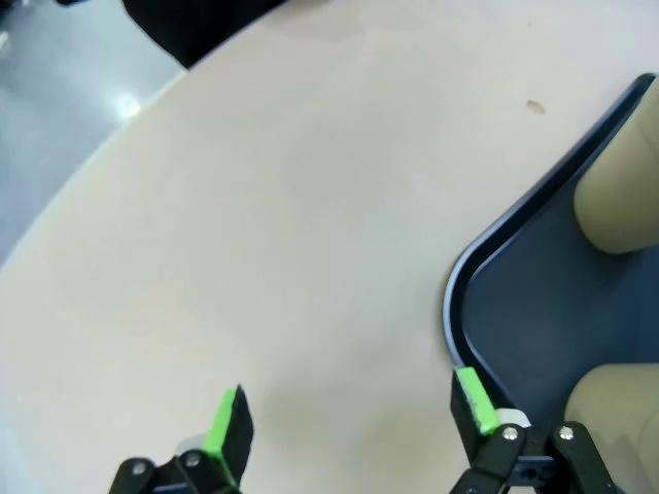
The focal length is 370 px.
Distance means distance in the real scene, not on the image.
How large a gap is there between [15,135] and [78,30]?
715 millimetres

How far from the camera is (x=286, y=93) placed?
28.5 cm

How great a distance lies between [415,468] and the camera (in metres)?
0.21

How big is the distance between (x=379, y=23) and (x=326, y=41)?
0.05 metres

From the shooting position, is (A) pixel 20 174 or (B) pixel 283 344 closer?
(B) pixel 283 344

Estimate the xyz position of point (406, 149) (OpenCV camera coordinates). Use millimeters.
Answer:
(56, -73, 257)

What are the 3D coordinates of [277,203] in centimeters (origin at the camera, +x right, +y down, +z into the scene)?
(-3.6, -3.5, 26.6)

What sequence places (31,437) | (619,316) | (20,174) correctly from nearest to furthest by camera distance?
1. (619,316)
2. (31,437)
3. (20,174)

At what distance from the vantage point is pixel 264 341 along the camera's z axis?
0.816ft

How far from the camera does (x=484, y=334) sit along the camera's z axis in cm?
22.2

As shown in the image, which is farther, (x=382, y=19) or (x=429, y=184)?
(x=382, y=19)

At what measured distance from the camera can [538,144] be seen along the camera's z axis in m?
0.24

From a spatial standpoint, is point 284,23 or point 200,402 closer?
point 200,402

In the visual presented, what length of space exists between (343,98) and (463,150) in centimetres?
10.0

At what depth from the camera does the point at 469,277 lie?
0.23m

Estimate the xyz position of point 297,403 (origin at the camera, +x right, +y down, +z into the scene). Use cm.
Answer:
(-2.1, 10.1, 23.6)

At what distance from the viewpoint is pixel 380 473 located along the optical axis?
0.22 m

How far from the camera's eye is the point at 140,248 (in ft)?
0.92

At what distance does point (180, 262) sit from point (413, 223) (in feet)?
0.57

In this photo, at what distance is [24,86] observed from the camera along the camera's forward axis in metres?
1.59

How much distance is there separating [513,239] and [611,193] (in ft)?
0.24

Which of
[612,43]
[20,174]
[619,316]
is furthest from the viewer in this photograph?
[20,174]

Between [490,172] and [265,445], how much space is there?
0.807ft
